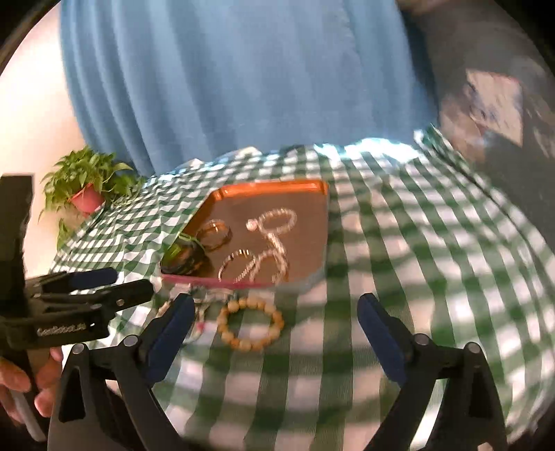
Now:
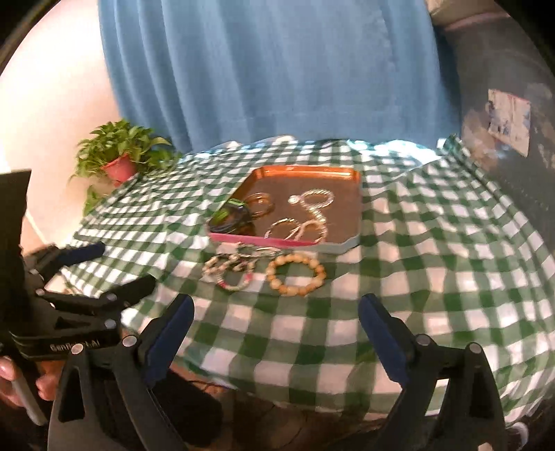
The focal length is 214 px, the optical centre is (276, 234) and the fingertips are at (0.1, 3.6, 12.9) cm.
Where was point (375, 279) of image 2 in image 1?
[345, 321]
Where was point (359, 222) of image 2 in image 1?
[325, 248]
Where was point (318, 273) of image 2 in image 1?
[275, 322]
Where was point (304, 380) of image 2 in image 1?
[260, 448]
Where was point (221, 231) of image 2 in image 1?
[172, 272]
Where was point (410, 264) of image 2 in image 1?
[388, 297]
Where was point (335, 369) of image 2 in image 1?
[294, 437]
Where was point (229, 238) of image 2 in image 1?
[180, 279]
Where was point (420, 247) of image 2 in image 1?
[401, 272]
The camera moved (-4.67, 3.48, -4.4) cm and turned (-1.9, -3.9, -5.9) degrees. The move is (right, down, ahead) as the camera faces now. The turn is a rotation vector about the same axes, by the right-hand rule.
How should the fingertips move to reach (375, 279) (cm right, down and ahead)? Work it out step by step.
Same point in image 1: (345, 321)
Lens distortion: too large to triangulate
Depth ~ 22.8 cm
Right of the camera ~ 11.6 cm
Down from the camera ~ 5.2 cm
Offset = (right, down, depth) - fingertips = (11.6, 5.2, 22.8) - (0.1, 3.6, 12.9) = (11.5, 1.6, 9.9) cm
Would closing now pinch that exact spot? no
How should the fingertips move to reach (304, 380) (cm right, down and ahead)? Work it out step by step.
Same point in image 1: (260, 448)
Lens distortion: too large to triangulate
Depth ~ 15.7 cm
Right of the camera ~ 2.5 cm
Down from the camera ~ 13.0 cm
Offset = (right, down, depth) - fingertips = (2.5, 13.0, 15.7) - (0.1, 3.6, 12.9) = (2.4, 9.4, 2.8) cm
Would closing now pinch that exact spot? no
